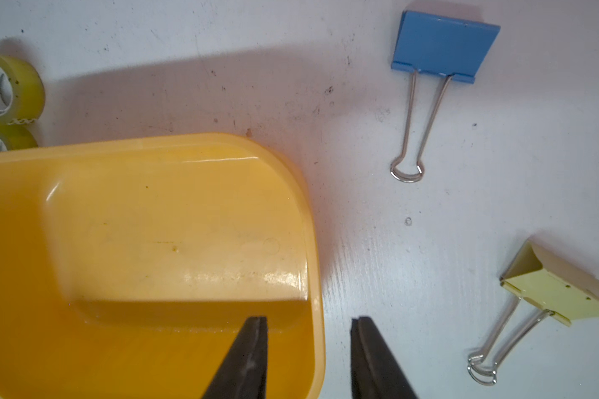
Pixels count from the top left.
The distance from the fingertips to the yellow binder clip @ (557, 288) is 17.0cm.
